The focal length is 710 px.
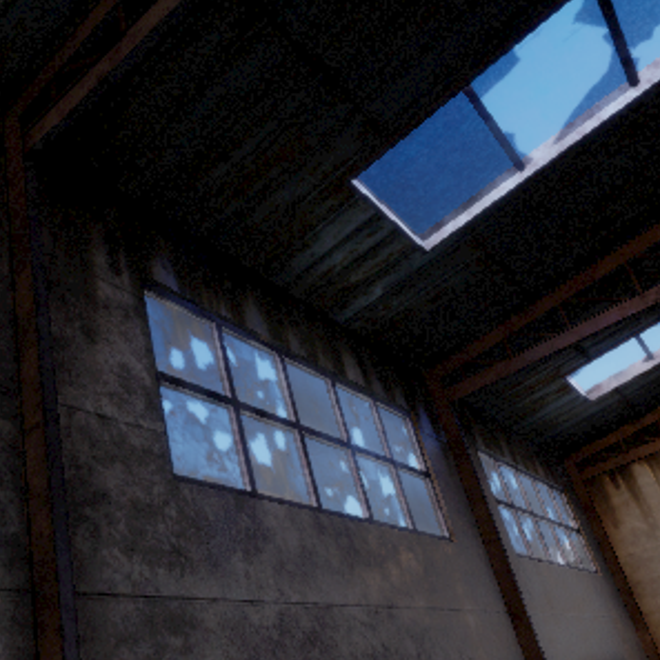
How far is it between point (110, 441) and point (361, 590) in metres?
3.30

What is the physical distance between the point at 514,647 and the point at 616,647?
5.80 m

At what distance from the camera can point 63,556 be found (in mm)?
3950

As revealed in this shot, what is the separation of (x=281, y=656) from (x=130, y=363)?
2703mm

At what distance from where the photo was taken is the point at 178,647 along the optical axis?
4653 millimetres

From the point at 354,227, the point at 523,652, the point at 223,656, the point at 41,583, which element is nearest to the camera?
the point at 41,583

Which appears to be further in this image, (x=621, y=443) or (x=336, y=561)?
(x=621, y=443)

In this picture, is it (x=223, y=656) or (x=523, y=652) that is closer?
(x=223, y=656)

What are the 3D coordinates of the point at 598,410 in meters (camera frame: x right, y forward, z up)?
(6.00, 16.43, -1.91)

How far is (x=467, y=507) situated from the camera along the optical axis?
10869 mm

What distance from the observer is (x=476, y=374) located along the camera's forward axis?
11.7 metres

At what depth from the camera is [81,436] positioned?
4.90 m

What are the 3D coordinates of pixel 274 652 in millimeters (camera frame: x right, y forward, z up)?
(-452, 5460, -2614)

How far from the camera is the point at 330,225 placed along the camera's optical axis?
853 cm

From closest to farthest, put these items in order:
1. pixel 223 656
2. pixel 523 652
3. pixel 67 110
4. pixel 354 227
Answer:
pixel 223 656, pixel 67 110, pixel 354 227, pixel 523 652

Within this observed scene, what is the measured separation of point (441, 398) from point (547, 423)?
17.0 feet

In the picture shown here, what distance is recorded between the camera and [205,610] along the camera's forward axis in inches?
199

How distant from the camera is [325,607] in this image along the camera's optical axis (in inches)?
251

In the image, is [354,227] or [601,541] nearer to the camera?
[354,227]

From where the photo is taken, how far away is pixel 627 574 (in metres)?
16.9

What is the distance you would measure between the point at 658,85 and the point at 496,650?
23.3ft

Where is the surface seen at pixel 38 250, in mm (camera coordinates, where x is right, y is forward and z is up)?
(-2150, 5166, 563)

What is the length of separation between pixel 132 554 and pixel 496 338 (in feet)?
26.9
